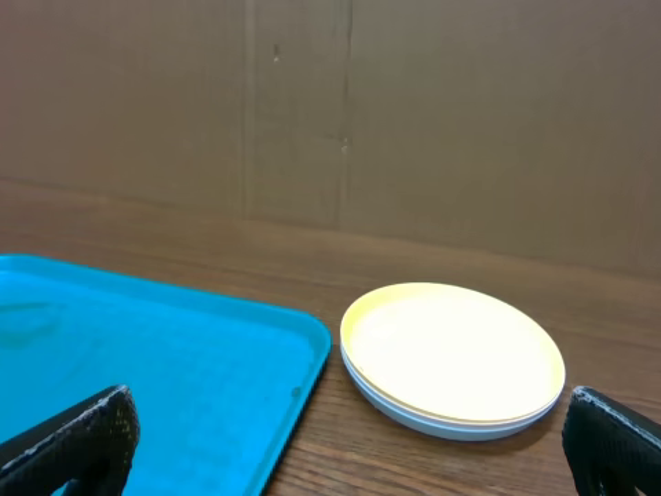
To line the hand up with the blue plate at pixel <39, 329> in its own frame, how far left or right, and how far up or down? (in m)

left by 0.283 meters, then down by 0.165 meters

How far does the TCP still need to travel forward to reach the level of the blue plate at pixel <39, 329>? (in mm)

261 millimeters

